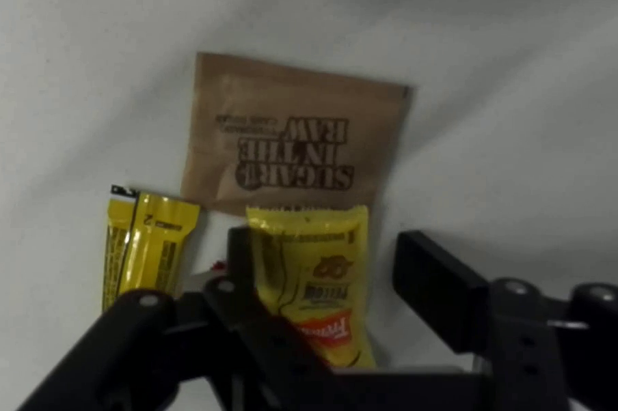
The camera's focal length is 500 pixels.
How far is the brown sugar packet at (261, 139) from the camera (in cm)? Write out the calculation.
Actual span ≈ 6.3 cm
Opposite edges: (191, 128), (387, 161)
Span in pixels = √((387 - 191)² + (161 - 128)²) = 199 px
Distance = focal length · actual span / span in pixels = 500 · 6.3 / 199 = 15.8 cm
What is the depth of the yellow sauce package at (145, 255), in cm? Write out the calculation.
Actual span ≈ 2.5 cm
Opposite edges: (106, 246), (179, 263)
Span in pixels = √((179 - 106)² + (263 - 246)²) = 75 px
Distance = focal length · actual span / span in pixels = 500 · 2.5 / 75 = 16.7 cm
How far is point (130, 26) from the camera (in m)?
0.152
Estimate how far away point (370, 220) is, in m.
0.167
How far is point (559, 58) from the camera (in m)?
0.147
